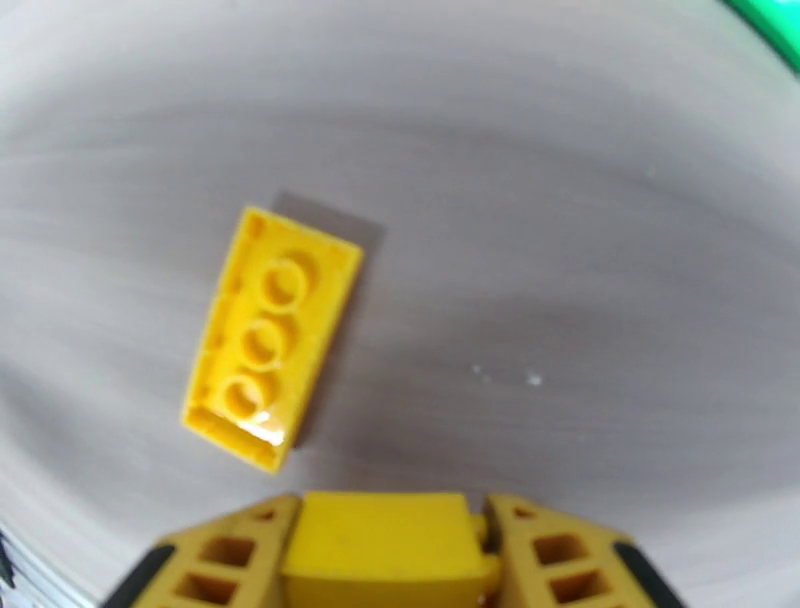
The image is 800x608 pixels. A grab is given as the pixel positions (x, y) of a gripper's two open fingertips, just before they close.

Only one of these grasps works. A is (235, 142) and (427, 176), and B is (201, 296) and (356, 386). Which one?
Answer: B

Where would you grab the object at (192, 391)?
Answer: [[195, 303], [363, 382]]

